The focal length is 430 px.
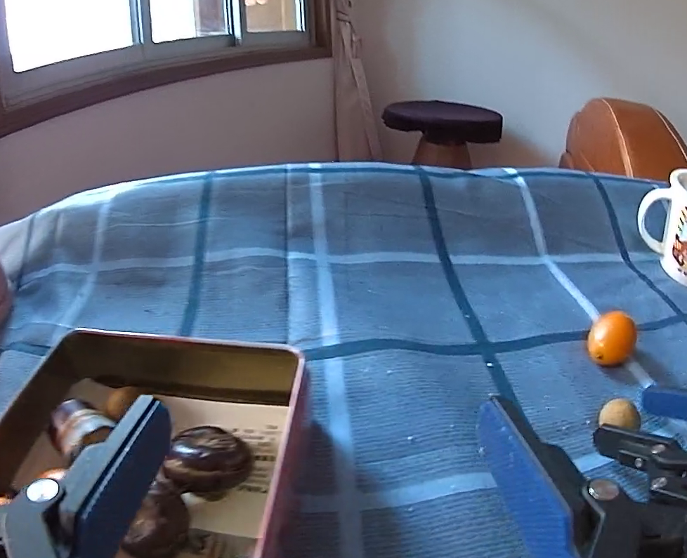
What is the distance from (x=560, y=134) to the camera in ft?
6.96

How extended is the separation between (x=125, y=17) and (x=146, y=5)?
0.266 feet

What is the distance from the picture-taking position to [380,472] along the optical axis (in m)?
0.20

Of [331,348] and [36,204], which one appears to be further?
[36,204]

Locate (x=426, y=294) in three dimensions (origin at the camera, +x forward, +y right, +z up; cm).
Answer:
(32.4, 6.3, -1.2)

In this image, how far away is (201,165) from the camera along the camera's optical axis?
4.923ft

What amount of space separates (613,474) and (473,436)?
0.281 ft

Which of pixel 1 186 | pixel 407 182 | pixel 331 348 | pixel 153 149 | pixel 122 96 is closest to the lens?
pixel 331 348

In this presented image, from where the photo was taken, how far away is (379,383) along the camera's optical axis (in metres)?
0.25

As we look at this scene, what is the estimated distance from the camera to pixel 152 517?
145 mm

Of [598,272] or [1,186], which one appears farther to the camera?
[1,186]

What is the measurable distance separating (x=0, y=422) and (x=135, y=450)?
0.14 metres

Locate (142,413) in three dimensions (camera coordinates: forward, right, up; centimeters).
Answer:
(10.0, -5.2, -3.5)

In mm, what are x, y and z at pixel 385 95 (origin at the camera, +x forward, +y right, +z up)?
(2432, 266, 1110)

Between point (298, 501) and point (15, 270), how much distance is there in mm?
381

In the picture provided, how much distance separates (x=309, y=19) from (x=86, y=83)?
4.525ft

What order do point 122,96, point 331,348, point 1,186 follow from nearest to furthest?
1. point 331,348
2. point 1,186
3. point 122,96

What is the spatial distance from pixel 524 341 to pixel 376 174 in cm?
20.9

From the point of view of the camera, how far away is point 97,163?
1.08 metres

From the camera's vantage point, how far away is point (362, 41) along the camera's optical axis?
90.73 inches

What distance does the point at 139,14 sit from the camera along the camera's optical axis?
43.40 inches

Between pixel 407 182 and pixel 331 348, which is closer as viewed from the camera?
pixel 331 348

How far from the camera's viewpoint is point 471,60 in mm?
2134
